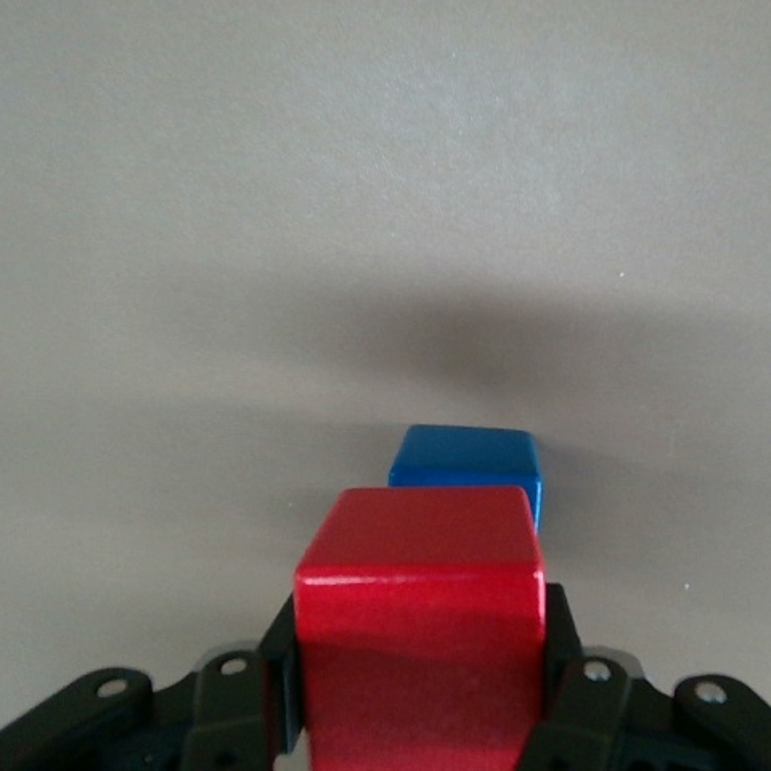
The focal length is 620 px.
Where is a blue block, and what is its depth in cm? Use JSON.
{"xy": [437, 456], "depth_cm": 21.5}
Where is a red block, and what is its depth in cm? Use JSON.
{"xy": [420, 579], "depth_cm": 12.5}
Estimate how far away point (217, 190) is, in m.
0.223
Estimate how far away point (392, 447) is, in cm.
24.6
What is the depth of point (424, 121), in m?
0.216
